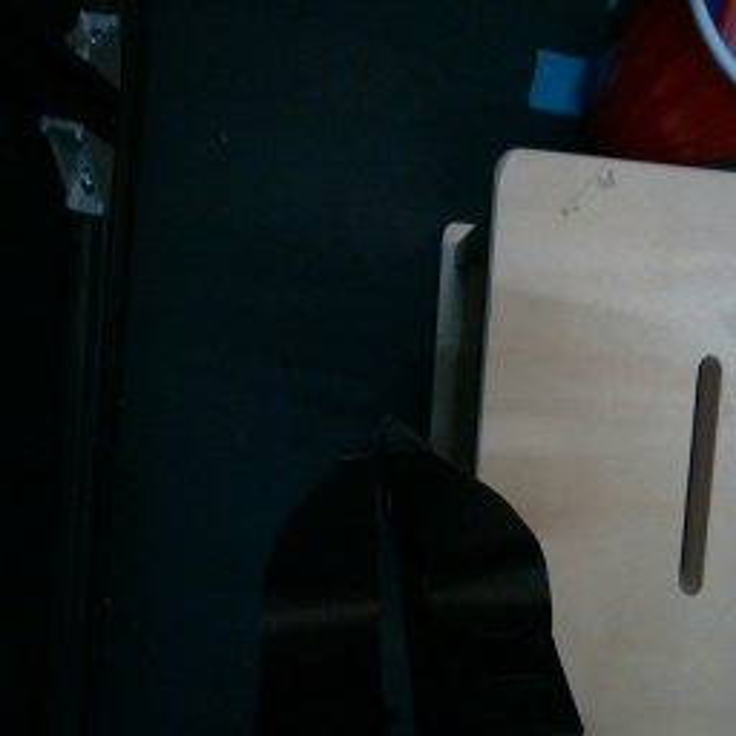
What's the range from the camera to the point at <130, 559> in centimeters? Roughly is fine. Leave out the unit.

28

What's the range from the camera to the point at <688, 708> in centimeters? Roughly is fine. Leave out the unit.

17

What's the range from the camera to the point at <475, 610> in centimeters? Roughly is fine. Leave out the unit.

7

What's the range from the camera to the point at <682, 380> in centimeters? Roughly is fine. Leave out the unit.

16

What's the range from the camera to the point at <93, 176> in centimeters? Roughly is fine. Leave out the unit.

26

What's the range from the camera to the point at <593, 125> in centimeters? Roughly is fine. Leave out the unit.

27

